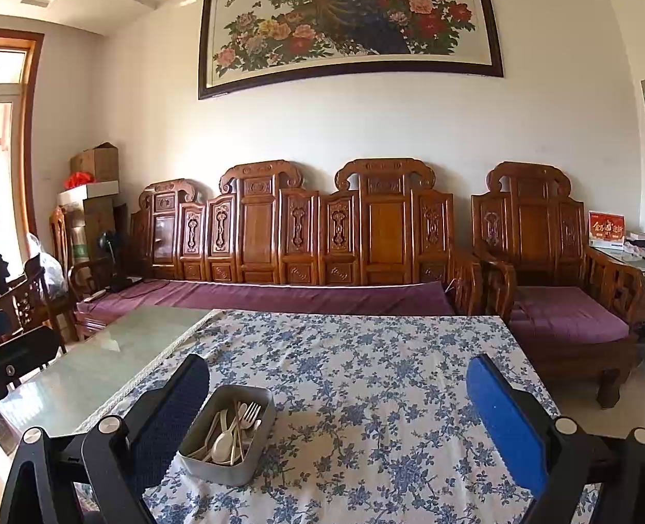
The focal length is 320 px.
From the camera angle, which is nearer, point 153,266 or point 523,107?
point 523,107

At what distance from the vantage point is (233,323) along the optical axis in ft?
3.223

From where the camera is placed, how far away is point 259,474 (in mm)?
427

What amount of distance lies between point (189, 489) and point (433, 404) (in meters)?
0.486

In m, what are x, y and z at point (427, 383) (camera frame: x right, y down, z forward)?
(0.232, 0.269, 0.639)

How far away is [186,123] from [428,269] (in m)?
1.755

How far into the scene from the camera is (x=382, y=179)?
1.598 meters

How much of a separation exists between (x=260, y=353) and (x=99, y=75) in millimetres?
2795

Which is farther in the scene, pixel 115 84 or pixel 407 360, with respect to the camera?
pixel 115 84

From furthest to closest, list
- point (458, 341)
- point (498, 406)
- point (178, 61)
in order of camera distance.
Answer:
point (178, 61) → point (458, 341) → point (498, 406)

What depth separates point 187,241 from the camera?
1.897 metres

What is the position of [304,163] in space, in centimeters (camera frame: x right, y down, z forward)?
(-10.2, -55.4, 172.0)

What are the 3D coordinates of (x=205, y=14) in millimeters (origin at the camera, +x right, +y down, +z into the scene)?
(-823, -1702, 1575)

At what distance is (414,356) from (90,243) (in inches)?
82.40

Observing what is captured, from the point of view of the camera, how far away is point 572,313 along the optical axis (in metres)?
1.012

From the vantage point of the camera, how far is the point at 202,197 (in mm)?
1913

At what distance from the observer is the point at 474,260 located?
110.1 cm

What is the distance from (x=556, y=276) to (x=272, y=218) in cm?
160.8

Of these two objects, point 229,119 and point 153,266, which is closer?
point 229,119

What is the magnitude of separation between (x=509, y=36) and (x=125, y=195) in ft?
9.223

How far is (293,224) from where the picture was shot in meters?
1.725

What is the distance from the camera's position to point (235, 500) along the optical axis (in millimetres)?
371

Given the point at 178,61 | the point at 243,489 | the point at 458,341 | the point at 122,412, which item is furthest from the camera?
the point at 178,61
